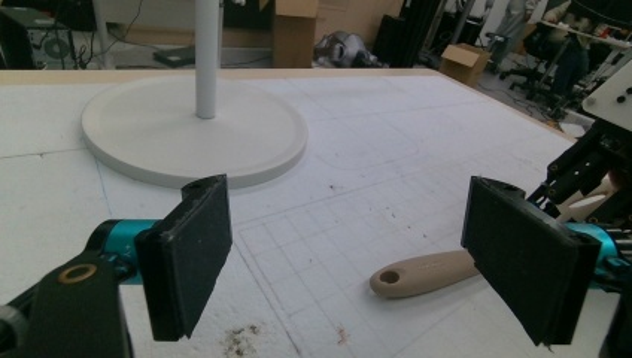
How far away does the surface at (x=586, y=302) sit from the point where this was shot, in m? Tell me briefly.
Estimated at 0.25 meters.

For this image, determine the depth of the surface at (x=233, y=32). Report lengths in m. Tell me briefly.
The camera is 2.55 meters from the surface at (x=233, y=32).

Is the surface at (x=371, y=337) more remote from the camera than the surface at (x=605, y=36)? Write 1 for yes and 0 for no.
0

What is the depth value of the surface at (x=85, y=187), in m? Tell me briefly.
0.23 meters.

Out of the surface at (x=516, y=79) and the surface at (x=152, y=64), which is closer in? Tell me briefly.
Should be the surface at (x=152, y=64).

